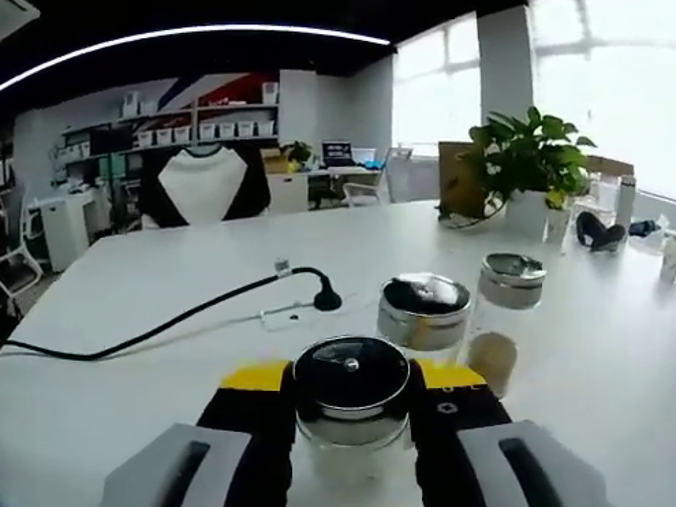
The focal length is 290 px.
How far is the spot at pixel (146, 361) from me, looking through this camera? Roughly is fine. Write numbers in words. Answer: twenty-five centimetres
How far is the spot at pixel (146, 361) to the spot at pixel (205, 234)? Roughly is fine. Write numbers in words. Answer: fifty-two centimetres
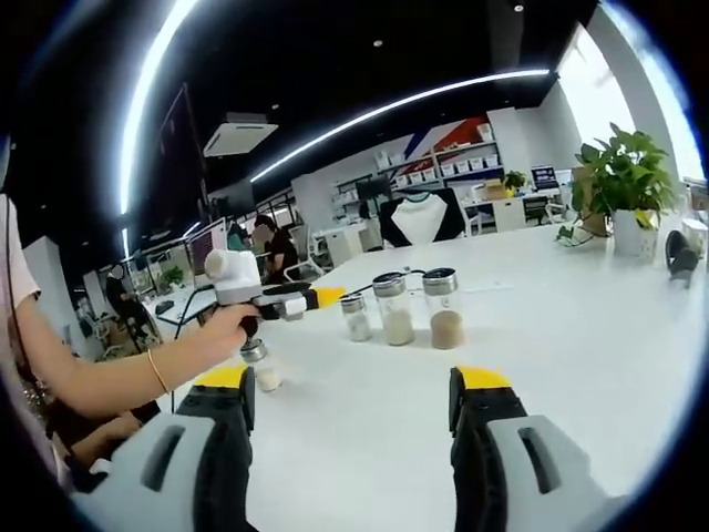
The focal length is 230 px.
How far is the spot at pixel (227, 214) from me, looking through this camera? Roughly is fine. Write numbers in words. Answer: one hundred eighty-five centimetres
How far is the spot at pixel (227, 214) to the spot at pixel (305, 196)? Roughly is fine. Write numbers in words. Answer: four hundred nine centimetres
